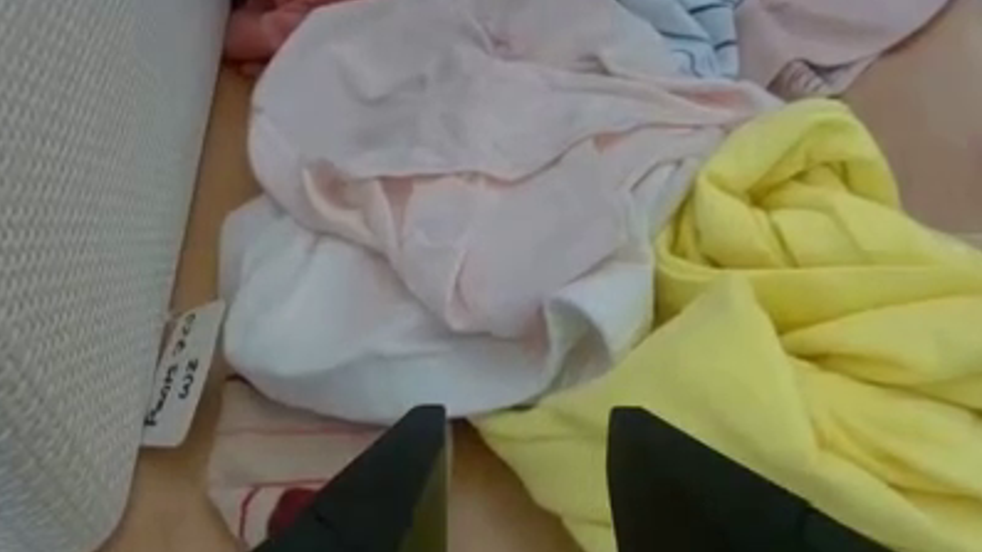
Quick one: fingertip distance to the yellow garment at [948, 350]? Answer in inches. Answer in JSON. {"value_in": 5.1}
